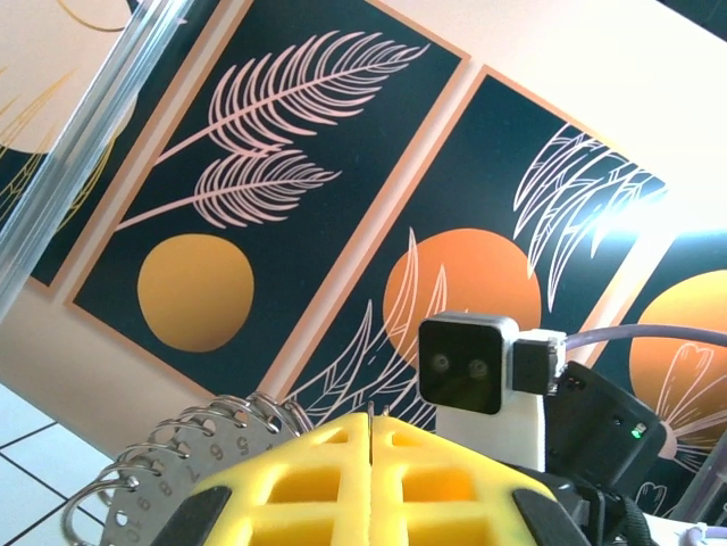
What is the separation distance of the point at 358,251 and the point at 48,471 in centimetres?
46.1

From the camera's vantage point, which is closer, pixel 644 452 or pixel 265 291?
pixel 644 452

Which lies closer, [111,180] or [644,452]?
[644,452]

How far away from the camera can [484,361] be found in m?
0.198

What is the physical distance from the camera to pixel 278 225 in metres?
0.661

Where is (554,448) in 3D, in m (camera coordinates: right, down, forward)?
(0.106, 0.095, 0.244)

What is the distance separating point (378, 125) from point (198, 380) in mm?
460

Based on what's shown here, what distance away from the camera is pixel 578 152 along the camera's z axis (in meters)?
0.635

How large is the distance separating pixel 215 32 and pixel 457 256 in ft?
1.592

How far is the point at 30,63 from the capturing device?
53.5 cm

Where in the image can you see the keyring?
(148, 484)

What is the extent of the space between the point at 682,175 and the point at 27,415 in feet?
3.075

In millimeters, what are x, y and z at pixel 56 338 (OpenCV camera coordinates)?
(-463, 95, 675)

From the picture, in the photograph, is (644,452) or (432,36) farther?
(432,36)

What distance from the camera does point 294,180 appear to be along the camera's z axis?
658 millimetres

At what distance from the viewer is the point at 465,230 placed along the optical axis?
64.7 cm

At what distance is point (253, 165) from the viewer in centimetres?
66.0

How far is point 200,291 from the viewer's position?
0.668 metres
